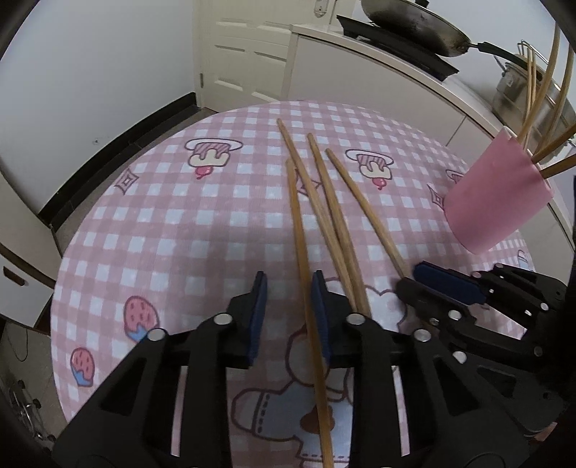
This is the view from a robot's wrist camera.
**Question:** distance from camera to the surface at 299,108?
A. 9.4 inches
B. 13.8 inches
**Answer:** A.

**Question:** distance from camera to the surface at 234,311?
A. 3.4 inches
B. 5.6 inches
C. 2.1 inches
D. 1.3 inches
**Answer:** A.

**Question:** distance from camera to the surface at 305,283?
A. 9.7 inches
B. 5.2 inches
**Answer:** B.

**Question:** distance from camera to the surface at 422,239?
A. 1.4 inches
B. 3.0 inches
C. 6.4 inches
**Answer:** C.

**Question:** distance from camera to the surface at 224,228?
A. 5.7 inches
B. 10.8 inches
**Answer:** A.

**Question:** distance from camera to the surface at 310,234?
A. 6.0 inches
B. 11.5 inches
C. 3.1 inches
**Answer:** A.

